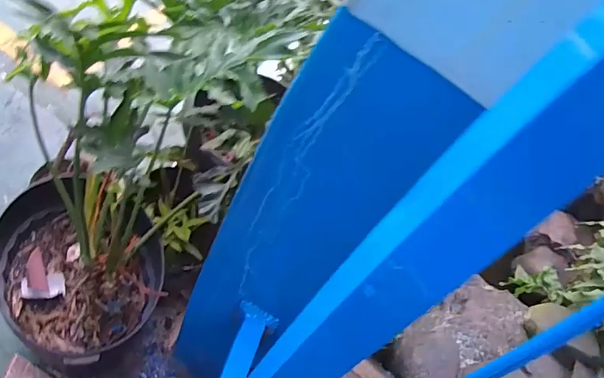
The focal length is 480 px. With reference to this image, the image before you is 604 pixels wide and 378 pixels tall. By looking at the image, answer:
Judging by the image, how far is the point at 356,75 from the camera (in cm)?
47.4

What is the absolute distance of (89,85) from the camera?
1.691ft

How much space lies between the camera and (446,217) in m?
0.18

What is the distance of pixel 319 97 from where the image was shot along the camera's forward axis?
0.51 m

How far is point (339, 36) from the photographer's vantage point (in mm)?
462

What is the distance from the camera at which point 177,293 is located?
3.713ft
